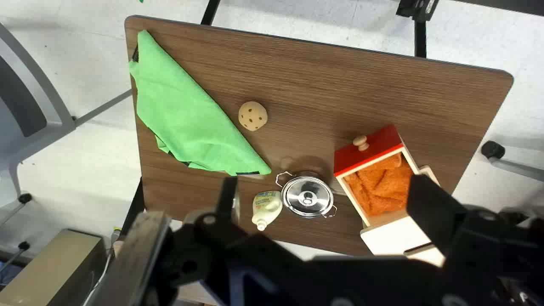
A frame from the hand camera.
<question>Compute the norm of the vector from the point at (260, 114) to the point at (154, 198). [m]</question>
<answer>About 0.365 m apart.</answer>
<question>distance from camera to the point at (394, 55) in m?</question>
<answer>Depth: 0.492 m.</answer>
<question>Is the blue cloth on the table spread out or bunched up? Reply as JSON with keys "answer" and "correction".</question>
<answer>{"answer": "mostly spread out, in a rough triangle", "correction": "the cloth is green, not blue"}</answer>
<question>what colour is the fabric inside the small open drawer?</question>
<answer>The fabric in the drawer is orange.</answer>
<question>What's the depth to the spot at (268, 208) in m?</question>
<answer>Roughly 0.642 m.</answer>
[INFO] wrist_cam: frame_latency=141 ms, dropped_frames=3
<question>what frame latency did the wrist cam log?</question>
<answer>The wrist cam logged a frame latency of 141 ms.</answer>
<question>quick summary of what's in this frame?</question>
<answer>A top-down view of a brown wooden table with a cloth, a round cookie-like item, a small lidded metal pot, a small pale object and a little box with an open drawer, with dark gripper parts along the bottom.</answer>
